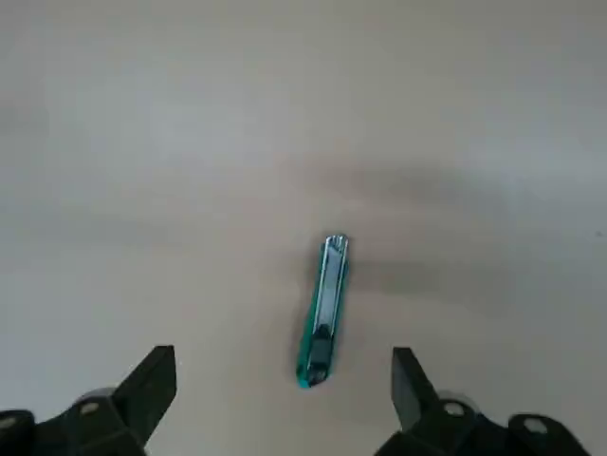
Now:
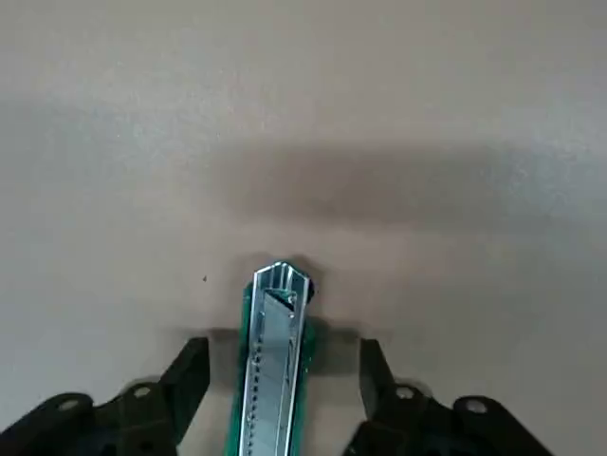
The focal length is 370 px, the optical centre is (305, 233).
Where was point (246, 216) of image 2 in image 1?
[322, 218]
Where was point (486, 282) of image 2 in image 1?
[418, 247]
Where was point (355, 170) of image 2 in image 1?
[366, 201]
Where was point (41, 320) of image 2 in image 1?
[232, 260]
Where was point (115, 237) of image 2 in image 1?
[268, 225]
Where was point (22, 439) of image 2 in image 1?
on the gripper
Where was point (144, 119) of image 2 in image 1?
[284, 179]
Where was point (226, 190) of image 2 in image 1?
[315, 207]
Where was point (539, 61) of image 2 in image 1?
[437, 162]
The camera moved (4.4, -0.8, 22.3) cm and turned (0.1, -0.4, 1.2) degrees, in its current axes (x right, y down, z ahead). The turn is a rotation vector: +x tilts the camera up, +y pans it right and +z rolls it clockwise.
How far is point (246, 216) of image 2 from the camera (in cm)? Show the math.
Same point in image 1: (322, 218)
Lens distortion: small
With the camera's turn undone = (322, 218) rotated by (-0.1, 0.4, -1.2) degrees = (324, 218)
Disparity in x = 324 - 246 = 78 px
Pixels from centre = 324 - 305 = 19 px
Depth = (focal length * move right - pixels from centre * move ahead) / disparity = (370 * 4.4 - 19 * 22.3) / 78 = (1628 - 423.7) / 78 = 1204.3 / 78 = 15.4 cm
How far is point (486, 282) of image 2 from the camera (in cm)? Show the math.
Same point in image 1: (418, 247)
Lens distortion: small
With the camera's turn undone = (418, 247) rotated by (-0.1, 0.4, -1.2) degrees = (421, 245)
Disparity in x = 421 - 486 = -65 px
Pixels from centre = 421 - 305 = 116 px
Depth = (focal length * move right - pixels from centre * move ahead) / disparity = (370 * 4.4 - 116 * 22.3) / (-65) = (1628 - 2586.8) / (-65) = -958.8 / (-65) = 14.8 cm
